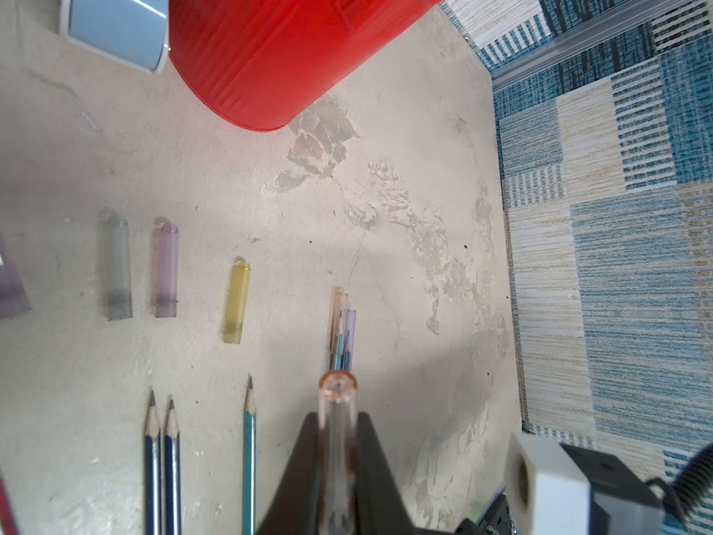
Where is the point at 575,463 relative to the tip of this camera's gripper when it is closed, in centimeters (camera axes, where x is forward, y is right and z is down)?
(4.5, 10.2, 3.4)

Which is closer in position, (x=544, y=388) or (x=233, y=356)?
(x=233, y=356)

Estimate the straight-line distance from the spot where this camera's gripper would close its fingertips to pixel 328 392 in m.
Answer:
0.02

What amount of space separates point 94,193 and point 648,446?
78.3 cm

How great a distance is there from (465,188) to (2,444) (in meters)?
0.52

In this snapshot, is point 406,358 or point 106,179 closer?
point 106,179

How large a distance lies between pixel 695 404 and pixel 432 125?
1.857 ft

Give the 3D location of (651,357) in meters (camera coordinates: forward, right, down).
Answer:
(0.521, 0.484, 0.138)

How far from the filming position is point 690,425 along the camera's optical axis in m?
0.49

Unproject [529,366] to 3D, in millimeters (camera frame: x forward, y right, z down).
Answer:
(641, 354, 191)

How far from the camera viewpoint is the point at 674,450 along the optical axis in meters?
0.51

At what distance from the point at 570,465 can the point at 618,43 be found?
72.2 cm

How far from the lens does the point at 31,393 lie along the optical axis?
0.395 ft

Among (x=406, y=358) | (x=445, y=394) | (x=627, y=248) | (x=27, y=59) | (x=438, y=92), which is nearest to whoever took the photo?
(x=27, y=59)

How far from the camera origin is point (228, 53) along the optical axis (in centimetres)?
15.1

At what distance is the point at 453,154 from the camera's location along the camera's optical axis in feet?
1.55

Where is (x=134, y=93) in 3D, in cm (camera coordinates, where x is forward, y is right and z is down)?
(15.6, -12.2, -8.9)

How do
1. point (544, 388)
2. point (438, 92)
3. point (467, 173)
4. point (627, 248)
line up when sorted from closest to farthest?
point (438, 92) → point (467, 173) → point (627, 248) → point (544, 388)

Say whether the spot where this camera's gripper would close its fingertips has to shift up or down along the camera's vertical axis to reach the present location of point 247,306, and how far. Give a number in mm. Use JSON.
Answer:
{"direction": "up", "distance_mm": 24}

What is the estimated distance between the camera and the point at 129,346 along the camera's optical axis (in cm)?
14.6

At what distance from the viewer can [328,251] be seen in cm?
25.5

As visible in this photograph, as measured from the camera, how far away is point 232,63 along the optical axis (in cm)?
15.4

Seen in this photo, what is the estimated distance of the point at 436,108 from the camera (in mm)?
444

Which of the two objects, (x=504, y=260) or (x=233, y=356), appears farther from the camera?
(x=504, y=260)

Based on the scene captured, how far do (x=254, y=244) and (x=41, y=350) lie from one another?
11.5cm

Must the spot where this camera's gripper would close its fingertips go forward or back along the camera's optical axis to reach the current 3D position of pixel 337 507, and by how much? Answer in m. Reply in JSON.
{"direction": "back", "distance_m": 0.034}

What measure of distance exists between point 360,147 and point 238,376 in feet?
0.74
